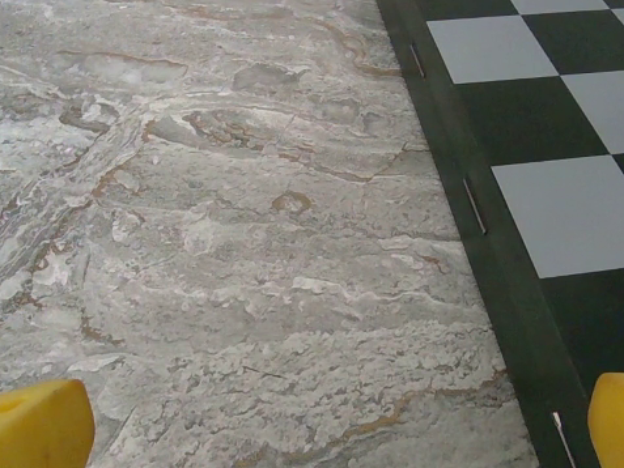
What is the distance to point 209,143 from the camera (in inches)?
8.60

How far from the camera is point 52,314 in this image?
174 mm

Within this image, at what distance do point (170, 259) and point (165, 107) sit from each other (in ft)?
0.270

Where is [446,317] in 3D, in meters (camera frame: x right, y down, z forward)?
(0.045, 0.028, 0.170)

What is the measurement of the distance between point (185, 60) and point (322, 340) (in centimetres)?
16.1

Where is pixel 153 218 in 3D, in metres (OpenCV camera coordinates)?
(-0.059, -0.006, 0.195)

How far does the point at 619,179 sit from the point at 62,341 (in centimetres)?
18.1

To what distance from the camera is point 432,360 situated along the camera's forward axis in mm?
161

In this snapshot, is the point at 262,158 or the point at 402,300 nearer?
the point at 402,300

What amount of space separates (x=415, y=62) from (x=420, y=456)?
0.511 ft

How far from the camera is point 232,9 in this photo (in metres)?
0.277

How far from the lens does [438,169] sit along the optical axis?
7.92 inches

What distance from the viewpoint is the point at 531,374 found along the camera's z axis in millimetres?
138

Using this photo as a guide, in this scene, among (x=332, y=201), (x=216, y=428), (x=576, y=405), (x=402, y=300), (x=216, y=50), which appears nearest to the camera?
(x=576, y=405)

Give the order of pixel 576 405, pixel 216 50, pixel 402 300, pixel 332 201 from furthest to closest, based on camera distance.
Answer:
pixel 216 50 > pixel 332 201 > pixel 402 300 > pixel 576 405

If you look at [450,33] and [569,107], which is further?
[450,33]

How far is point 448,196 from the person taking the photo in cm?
19.4

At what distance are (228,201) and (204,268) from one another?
3.0cm

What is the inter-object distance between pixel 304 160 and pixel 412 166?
4.5cm

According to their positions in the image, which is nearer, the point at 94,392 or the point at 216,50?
the point at 94,392

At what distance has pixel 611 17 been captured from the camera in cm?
19.9

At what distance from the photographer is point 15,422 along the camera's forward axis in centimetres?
7.8

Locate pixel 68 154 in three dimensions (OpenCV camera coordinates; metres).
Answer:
(-0.101, -0.033, 0.216)
